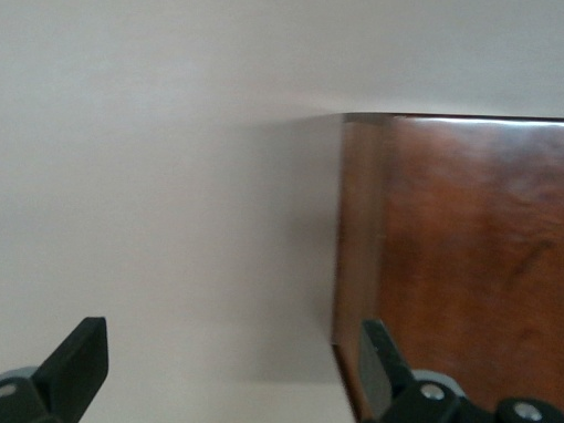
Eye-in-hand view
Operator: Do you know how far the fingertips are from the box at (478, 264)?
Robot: 32.5 cm
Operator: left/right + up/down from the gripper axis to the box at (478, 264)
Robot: 21.7 cm to the right, 3.9 cm down
